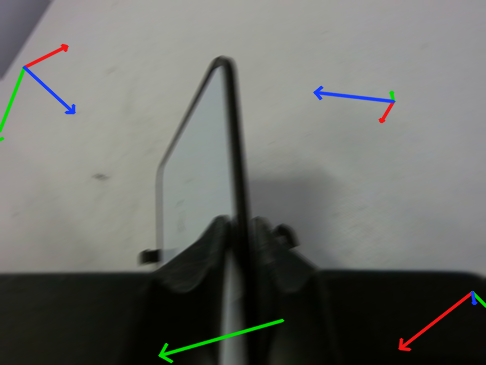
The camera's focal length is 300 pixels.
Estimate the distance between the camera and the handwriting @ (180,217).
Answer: about 24.0 centimeters
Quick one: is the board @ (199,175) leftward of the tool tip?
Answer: yes
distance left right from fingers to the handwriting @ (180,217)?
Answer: left by 4.6 centimeters
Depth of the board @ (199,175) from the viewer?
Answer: about 19.3 centimeters
